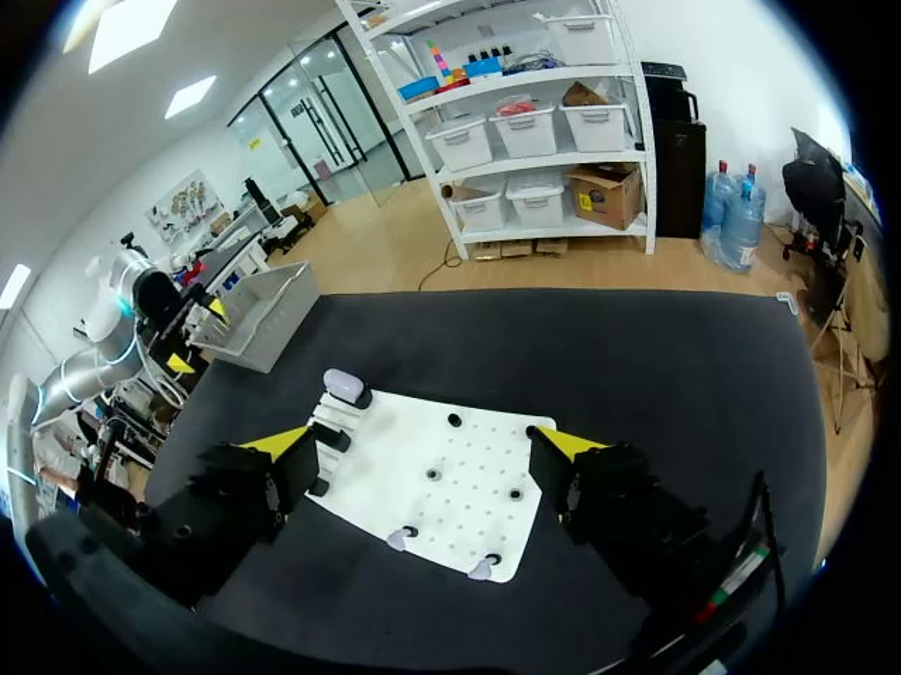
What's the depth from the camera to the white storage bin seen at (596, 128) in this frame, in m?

Approx. 0.929 m.

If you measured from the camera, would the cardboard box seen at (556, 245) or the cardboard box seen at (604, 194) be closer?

The cardboard box seen at (604, 194).

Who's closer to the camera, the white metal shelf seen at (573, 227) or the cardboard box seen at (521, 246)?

The white metal shelf.

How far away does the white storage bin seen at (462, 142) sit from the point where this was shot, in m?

Approx. 1.233 m.

